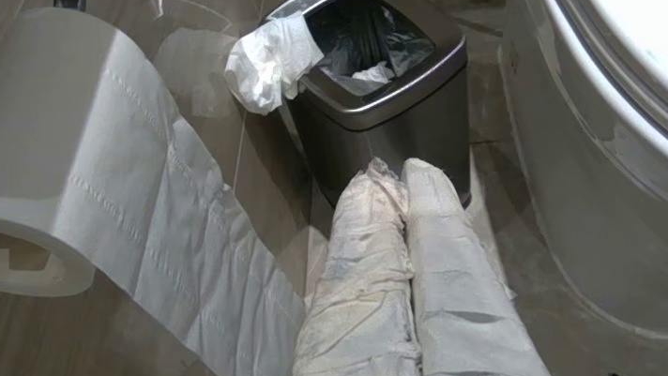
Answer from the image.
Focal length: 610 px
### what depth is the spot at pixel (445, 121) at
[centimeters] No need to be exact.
It's roughly 69 centimeters from the lens.

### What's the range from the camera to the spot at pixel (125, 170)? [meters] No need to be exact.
Close to 0.25 meters.

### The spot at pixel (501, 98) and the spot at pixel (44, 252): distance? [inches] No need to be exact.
It comes to 33 inches.

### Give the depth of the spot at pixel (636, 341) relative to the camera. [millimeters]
The depth is 689 millimeters.

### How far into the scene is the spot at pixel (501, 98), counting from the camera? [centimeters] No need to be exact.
96 centimeters or so.

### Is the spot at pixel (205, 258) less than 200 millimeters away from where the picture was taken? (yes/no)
no

